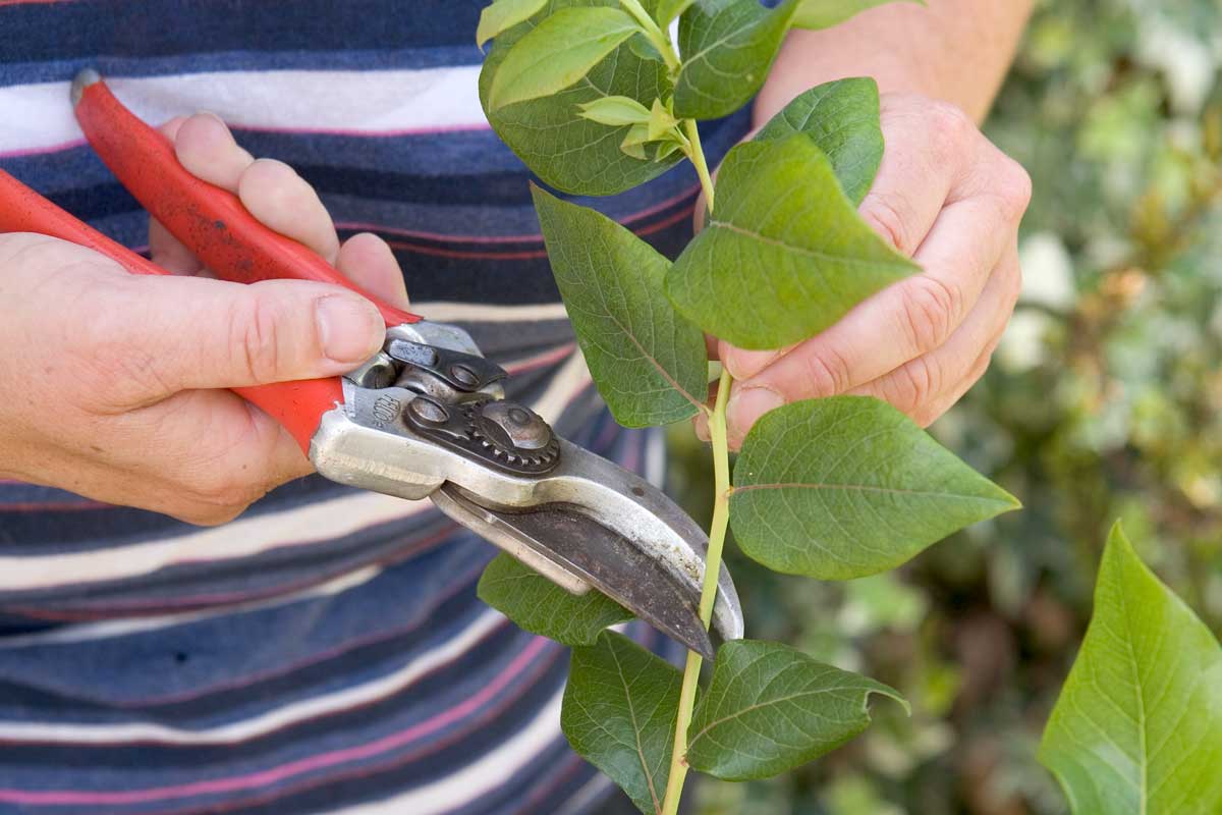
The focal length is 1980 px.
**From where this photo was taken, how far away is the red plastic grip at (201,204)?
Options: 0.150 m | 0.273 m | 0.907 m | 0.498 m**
0.498 m

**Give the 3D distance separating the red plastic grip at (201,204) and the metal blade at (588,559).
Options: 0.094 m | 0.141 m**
0.141 m

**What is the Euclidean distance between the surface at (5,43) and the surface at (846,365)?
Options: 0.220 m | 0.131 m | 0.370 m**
0.220 m

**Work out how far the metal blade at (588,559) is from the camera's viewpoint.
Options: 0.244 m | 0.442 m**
0.442 m

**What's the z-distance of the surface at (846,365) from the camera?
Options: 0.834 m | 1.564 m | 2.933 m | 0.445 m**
0.445 m

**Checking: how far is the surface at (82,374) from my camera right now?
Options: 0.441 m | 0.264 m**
0.441 m

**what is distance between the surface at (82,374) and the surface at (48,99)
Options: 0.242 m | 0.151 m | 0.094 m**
0.094 m

